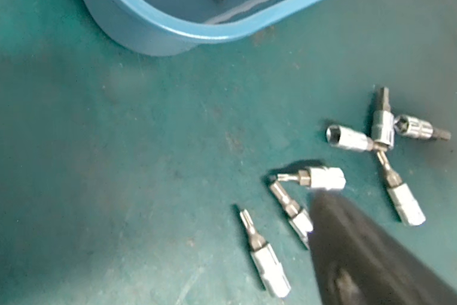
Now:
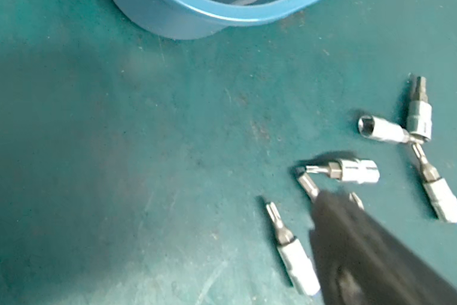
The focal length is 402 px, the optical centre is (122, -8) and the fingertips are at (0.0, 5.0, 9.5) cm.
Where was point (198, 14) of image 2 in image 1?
[172, 33]
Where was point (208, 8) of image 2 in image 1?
[181, 27]
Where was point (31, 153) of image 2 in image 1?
[15, 167]
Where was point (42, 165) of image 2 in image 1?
[26, 179]
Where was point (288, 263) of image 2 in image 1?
[261, 267]
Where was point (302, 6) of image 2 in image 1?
[270, 22]
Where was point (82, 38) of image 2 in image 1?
[64, 56]
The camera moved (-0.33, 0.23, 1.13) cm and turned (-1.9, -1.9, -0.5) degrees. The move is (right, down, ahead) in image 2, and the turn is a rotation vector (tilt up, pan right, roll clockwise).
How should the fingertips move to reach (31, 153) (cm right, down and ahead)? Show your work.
In image 1: (15, 167)
Lens distortion: small
Without the rotation = (15, 167) rotated by (1.9, 1.9, 0.5) degrees = (29, 149)
Shift in y = 149 − 153 = -4 px, too small to triangulate
Depth ≈ 16.6 cm
Right of the camera ≈ -3.8 cm
Down from the camera ≈ 6.2 cm
From the fingertips = (right, down, depth) − fingertips = (-3.8, 6.2, 16.6) − (0.0, 5.0, 9.5) = (-3.8, 1.2, 7.1) cm
Between the fingers? no
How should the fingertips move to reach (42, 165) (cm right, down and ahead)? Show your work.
In image 1: (26, 179)
Lens distortion: small
Without the rotation = (26, 179) rotated by (1.9, 1.9, 0.5) degrees = (40, 161)
Shift in y = 161 − 165 = -4 px, too small to triangulate
Depth ≈ 16.6 cm
Right of the camera ≈ -3.3 cm
Down from the camera ≈ 6.7 cm
From the fingertips = (right, down, depth) − fingertips = (-3.3, 6.7, 16.6) − (0.0, 5.0, 9.5) = (-3.3, 1.7, 7.1) cm
Between the fingers? no
